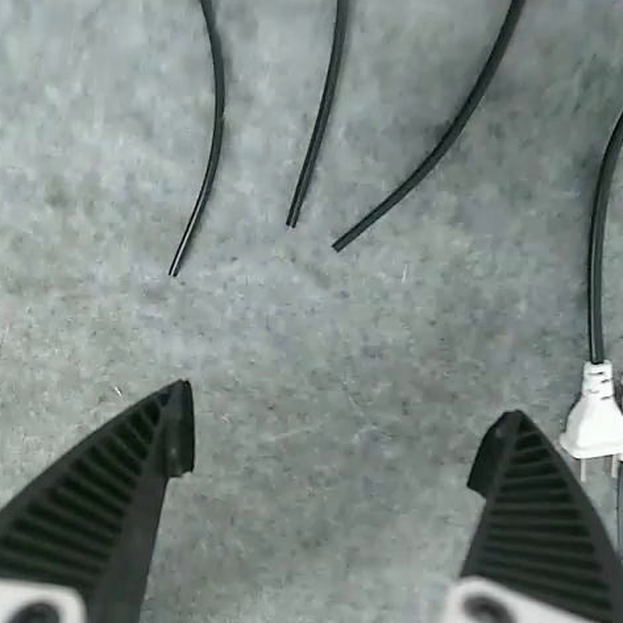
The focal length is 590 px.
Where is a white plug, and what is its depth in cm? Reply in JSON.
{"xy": [602, 427], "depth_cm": 23.5}
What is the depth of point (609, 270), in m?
0.226
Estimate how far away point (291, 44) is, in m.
0.199
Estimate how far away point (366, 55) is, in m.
0.200
